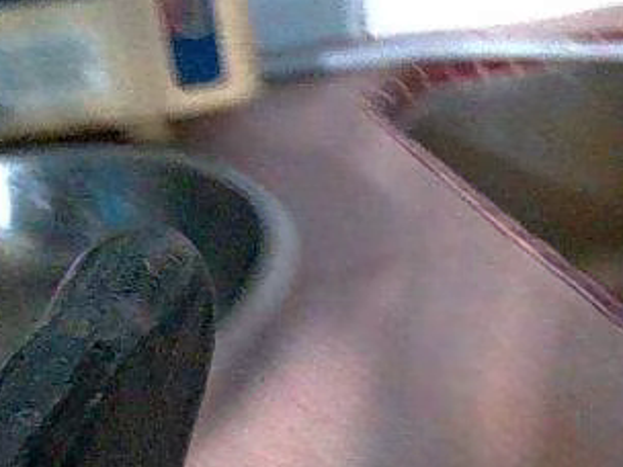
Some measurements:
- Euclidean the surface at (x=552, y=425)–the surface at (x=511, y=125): 0.277 m
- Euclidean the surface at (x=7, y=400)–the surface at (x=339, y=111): 0.295 m
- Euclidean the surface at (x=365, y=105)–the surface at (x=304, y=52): 0.078 m
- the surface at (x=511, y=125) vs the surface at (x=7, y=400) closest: the surface at (x=7, y=400)
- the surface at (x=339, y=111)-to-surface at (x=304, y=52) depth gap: 0.069 m
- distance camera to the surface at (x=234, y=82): 0.310 m
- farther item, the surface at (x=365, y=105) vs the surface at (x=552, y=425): the surface at (x=365, y=105)
